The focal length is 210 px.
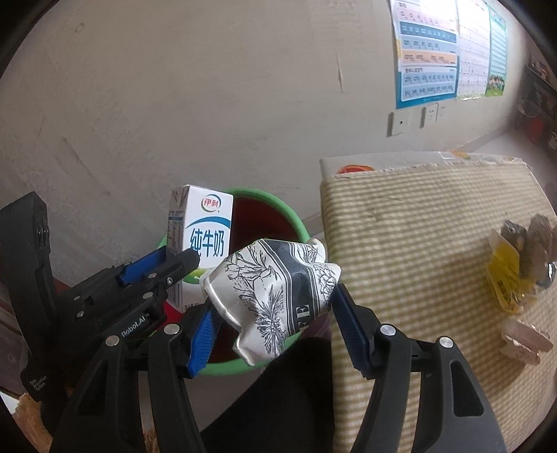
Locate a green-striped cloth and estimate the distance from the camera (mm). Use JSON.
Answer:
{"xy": [418, 244], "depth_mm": 222}

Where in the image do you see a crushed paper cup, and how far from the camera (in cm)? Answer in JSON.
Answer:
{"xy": [275, 293], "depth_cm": 9.9}

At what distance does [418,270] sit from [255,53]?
438 millimetres

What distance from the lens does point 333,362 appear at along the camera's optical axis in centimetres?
18.3

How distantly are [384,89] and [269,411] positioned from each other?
2.293 ft

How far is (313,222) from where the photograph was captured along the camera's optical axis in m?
0.74

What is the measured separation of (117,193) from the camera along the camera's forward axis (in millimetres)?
388

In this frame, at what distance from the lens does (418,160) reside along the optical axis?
0.29 metres

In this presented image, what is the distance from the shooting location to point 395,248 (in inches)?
8.93

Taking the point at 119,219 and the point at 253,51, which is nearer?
the point at 253,51

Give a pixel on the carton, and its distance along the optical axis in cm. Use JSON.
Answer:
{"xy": [205, 240], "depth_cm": 17.8}

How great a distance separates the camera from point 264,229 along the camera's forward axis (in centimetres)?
34.0

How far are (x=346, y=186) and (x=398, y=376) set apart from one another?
0.28 metres

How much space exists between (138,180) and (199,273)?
1.195ft

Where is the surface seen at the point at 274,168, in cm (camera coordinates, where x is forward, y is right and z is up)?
(52.1, -1.1, 16.6)

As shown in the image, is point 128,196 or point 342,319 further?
point 128,196

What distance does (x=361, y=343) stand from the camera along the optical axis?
0.228 ft

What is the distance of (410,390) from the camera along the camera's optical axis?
14.0 cm

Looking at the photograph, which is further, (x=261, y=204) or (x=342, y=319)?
(x=261, y=204)

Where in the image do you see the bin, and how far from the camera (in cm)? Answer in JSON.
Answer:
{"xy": [296, 220], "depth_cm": 24.8}

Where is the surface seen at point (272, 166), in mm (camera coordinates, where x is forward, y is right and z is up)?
(513, -15, 171)
